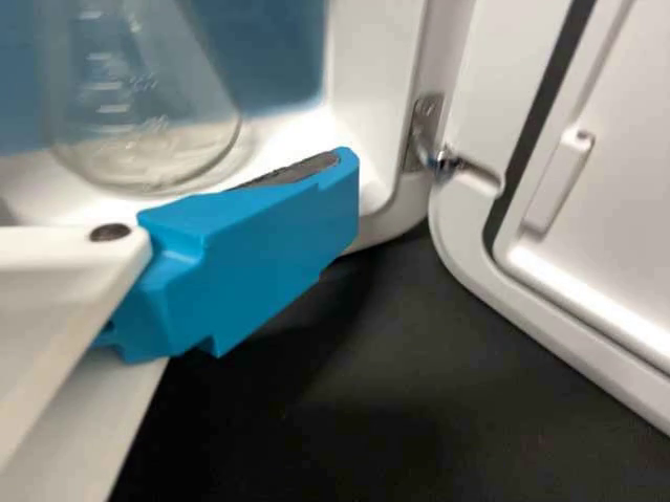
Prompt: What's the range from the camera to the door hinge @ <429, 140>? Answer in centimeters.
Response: 16.5

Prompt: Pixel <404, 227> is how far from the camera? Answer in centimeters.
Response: 19.3

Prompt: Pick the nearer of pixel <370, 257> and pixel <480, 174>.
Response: pixel <480, 174>

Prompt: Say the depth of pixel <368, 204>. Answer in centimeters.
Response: 17.9

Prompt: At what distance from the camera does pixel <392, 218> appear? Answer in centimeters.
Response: 18.6

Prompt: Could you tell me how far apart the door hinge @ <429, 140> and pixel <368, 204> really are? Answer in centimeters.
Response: 3.3

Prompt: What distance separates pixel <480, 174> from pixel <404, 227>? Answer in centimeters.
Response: 4.5

